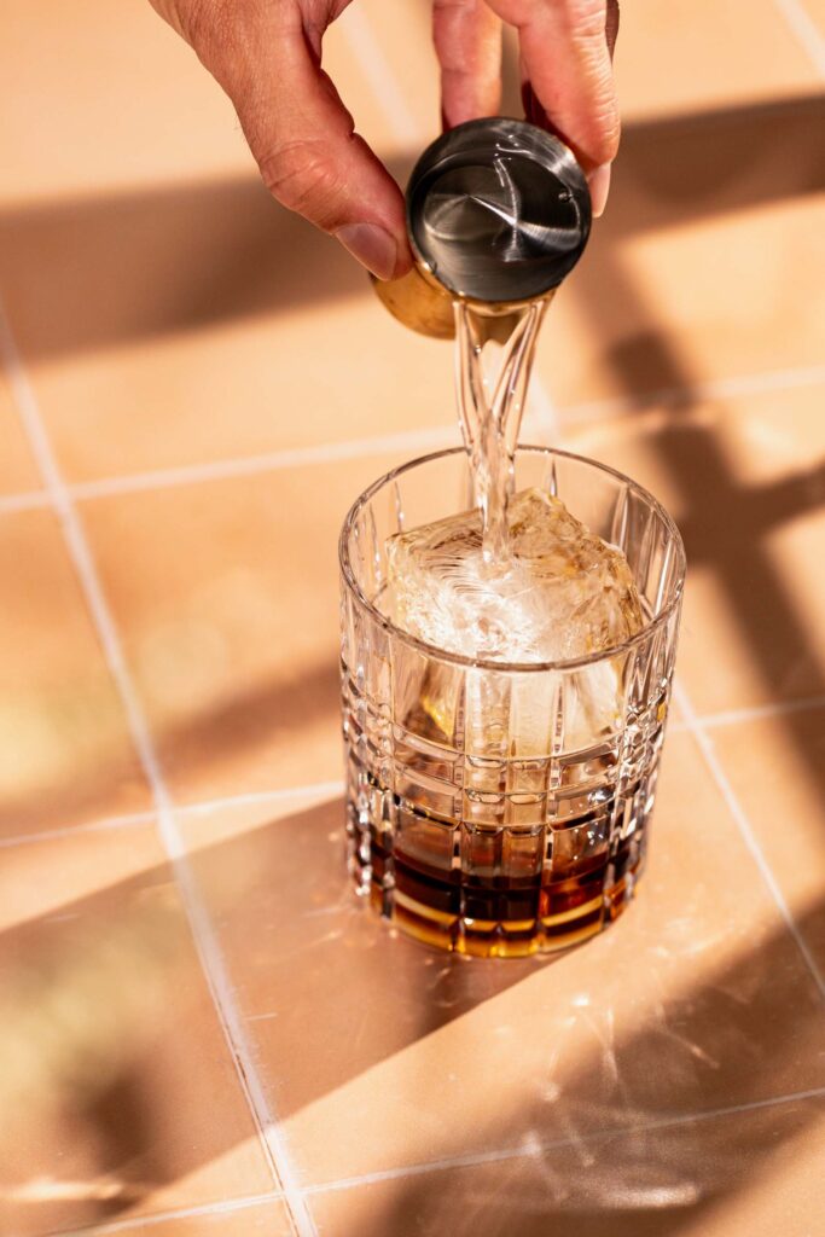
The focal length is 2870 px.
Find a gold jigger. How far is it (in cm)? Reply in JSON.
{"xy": [440, 303], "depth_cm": 69.4}
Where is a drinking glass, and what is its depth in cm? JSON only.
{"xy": [504, 736], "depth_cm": 65.1}
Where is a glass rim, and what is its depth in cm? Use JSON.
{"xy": [483, 661], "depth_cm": 62.9}
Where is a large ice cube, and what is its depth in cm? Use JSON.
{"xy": [517, 625], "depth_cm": 66.3}
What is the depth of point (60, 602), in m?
0.780
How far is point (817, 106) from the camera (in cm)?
99.3
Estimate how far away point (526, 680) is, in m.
0.636
